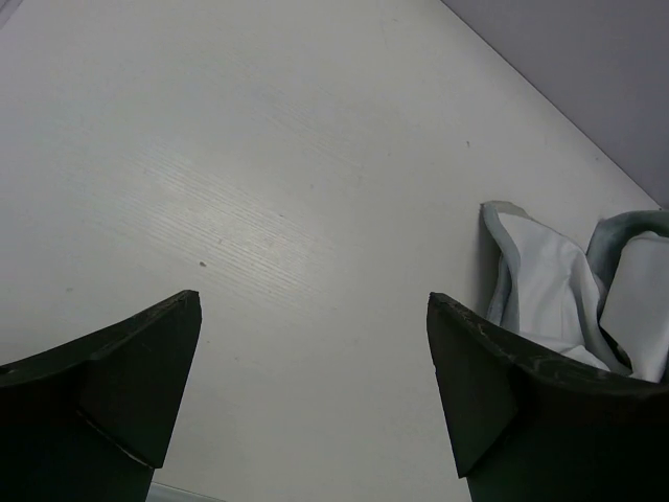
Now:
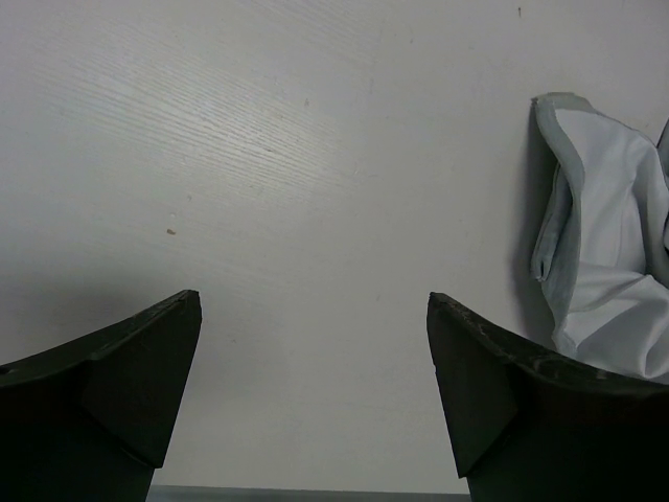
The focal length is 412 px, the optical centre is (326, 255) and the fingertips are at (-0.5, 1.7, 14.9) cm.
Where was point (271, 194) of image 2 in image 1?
[279, 247]
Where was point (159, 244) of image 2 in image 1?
[192, 274]
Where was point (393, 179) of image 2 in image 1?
[373, 249]
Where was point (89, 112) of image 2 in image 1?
[162, 174]
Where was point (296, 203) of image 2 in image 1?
[297, 256]
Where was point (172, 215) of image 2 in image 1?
[206, 253]
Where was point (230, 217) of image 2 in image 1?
[247, 260]
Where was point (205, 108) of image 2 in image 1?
[240, 181]
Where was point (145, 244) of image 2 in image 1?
[182, 272]
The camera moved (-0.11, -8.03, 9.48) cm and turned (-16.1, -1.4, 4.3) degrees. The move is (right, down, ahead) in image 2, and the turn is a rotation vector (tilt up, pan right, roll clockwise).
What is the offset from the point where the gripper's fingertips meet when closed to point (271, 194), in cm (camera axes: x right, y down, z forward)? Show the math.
Same point in image 1: (279, 247)
Lens distortion: small
Corrected for the turn = (279, 247) rotated by (16.1, 1.4, -4.3) degrees = (282, 131)
Shift in y = 131 - 194 = -63 px
Pixels from centre = 131 - 255 = -124 px
Depth = (focal length * move down - pixels from centre * move ahead) / shift = (412 * (-8.03) - (-124) * 9.48) / (-63) = (-3308.36 - (-1175.52)) / (-63) = -2132.84 / (-63) = 33.9 cm
Right of the camera = (x - centre x) * depth / focal length = (271 - 326) * 33.9 / 412 = -4.5 cm
Down from the camera = (y - centre y) * depth / focal length = (194 - 255) * 33.9 / 412 = -5.0 cm
Offset = (right, down, depth) - fingertips = (-4.5, -5.0, 33.9) - (-0.5, 1.7, 14.9) = (-4.0, -6.7, 19.0) cm
If I closed now, would that point be between the fingertips? no
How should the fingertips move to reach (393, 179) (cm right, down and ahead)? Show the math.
Same point in image 1: (373, 249)
Lens distortion: small
Corrected for the turn = (373, 249) rotated by (16.1, 1.4, -4.3) degrees = (381, 125)
Shift in y = 125 - 179 = -54 px
Pixels from centre = 125 - 255 = -130 px
Depth = (focal length * move down - pixels from centre * move ahead) / shift = (412 * (-8.03) - (-130) * 9.48) / (-54) = (-3308.36 - (-1232.4)) / (-54) = -2075.96 / (-54) = 38.4 cm
Right of the camera = (x - centre x) * depth / focal length = (393 - 326) * 38.4 / 412 = 6.2 cm
Down from the camera = (y - centre y) * depth / focal length = (179 - 255) * 38.4 / 412 = -7.1 cm
Offset = (right, down, depth) - fingertips = (6.2, -7.1, 38.4) - (-0.5, 1.7, 14.9) = (6.7, -8.8, 23.5) cm
If I closed now, would that point be between the fingertips? no
